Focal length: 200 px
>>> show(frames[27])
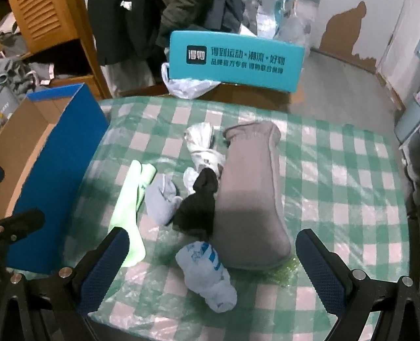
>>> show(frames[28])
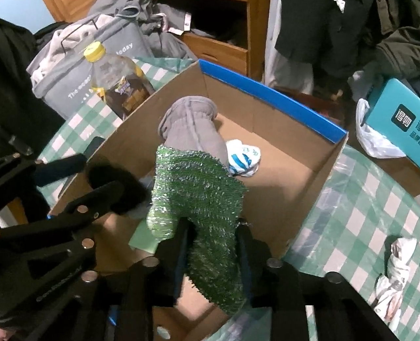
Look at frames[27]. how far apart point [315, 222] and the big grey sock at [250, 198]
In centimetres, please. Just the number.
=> 12.9
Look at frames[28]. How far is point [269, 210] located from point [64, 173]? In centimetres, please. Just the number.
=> 25.4
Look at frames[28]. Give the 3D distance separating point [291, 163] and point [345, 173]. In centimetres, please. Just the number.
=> 9.1
